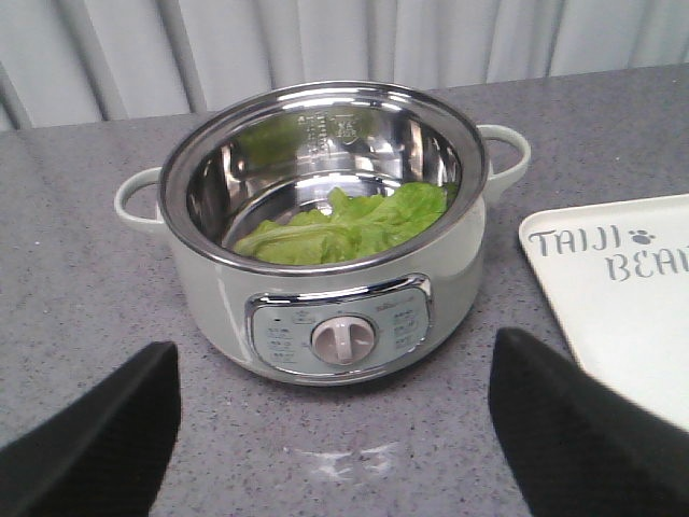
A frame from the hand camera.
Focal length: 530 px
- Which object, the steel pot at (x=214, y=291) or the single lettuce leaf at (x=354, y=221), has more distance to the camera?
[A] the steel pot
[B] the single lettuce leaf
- [B] the single lettuce leaf
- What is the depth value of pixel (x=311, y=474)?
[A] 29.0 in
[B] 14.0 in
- [B] 14.0 in
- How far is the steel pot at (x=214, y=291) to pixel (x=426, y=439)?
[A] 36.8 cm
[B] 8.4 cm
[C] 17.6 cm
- [C] 17.6 cm
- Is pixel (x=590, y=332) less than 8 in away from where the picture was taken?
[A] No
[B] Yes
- [A] No
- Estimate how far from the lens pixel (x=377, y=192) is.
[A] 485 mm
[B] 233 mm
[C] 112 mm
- [A] 485 mm
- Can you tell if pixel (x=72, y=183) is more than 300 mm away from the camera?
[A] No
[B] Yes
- [B] Yes
